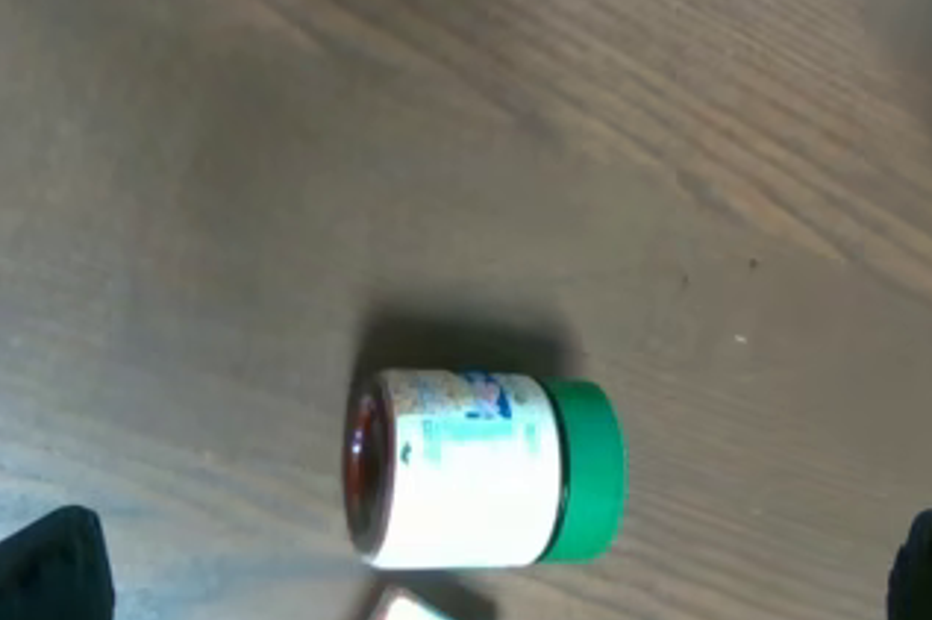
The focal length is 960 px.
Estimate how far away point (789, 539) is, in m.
0.430
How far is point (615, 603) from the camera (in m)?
0.393
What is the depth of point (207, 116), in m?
0.355
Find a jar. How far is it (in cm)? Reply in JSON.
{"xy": [483, 453], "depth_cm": 30.8}
